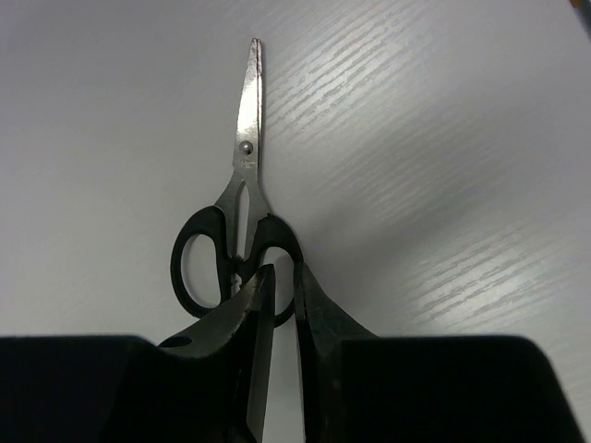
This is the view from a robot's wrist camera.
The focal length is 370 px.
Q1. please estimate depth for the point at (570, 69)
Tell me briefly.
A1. Roughly 12.0 cm from the viewpoint.

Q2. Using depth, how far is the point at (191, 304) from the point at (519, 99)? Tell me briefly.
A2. Roughly 15.4 cm in a straight line.

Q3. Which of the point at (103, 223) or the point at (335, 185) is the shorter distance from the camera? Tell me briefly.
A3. I'd say the point at (335, 185).

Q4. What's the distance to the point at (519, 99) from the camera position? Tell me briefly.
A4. 12.5 cm or so.

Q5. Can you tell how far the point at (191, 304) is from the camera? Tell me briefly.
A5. Its depth is about 16.6 cm.

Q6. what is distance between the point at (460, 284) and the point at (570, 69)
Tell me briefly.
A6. Roughly 8.3 cm.

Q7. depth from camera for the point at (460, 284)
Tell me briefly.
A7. Depth: 14.4 cm.

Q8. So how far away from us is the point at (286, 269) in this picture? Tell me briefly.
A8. It's about 15.5 cm away.

